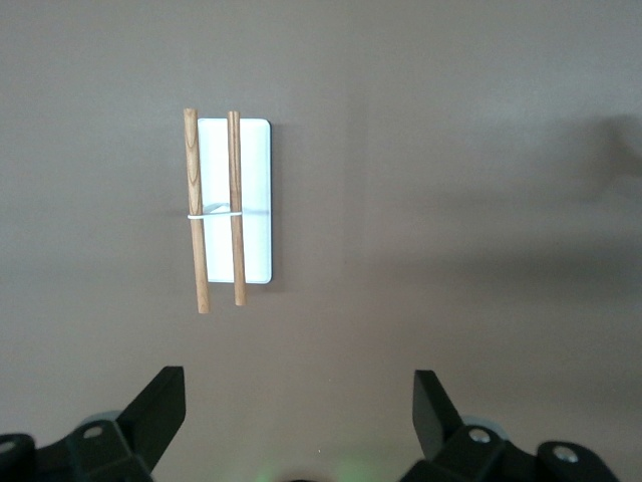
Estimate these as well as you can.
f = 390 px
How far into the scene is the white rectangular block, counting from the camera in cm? About 54.9 centimetres.
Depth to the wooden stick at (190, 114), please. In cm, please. About 42.5 centimetres.
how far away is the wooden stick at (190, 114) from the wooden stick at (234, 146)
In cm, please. About 5.9 centimetres.
